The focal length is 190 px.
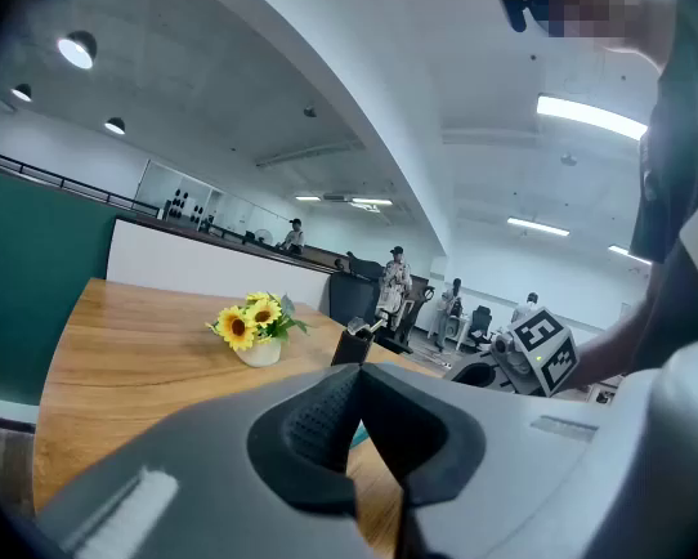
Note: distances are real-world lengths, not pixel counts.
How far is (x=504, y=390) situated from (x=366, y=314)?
4.471ft

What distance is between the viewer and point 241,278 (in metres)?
0.813

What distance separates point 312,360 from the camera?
56.1cm

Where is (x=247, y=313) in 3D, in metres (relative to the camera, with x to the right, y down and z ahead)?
(-0.231, 0.080, 0.420)

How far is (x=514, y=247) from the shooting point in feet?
11.001

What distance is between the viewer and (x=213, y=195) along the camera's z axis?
14.447 ft

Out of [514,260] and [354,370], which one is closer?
[354,370]

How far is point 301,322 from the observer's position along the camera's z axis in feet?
1.588

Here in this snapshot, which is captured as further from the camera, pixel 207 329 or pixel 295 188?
pixel 295 188

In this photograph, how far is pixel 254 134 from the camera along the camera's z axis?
3264 millimetres

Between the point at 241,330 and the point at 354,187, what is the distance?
4749 mm

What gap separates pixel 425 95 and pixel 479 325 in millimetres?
4029

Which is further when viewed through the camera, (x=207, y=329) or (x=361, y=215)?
(x=361, y=215)

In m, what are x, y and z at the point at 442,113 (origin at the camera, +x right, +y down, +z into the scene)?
(1.104, -1.999, 1.716)

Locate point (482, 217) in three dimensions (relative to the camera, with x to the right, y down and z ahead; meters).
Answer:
(2.960, -1.371, 3.620)

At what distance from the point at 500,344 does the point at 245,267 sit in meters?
0.902

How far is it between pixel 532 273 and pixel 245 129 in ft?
22.112

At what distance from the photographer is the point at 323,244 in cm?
517.6

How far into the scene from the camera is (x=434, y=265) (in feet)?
13.535

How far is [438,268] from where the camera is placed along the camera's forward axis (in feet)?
13.457

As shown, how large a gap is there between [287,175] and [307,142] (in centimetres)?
176.8

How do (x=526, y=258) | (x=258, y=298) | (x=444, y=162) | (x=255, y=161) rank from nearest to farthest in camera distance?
1. (x=258, y=298)
2. (x=444, y=162)
3. (x=526, y=258)
4. (x=255, y=161)

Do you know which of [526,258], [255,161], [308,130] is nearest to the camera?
[308,130]
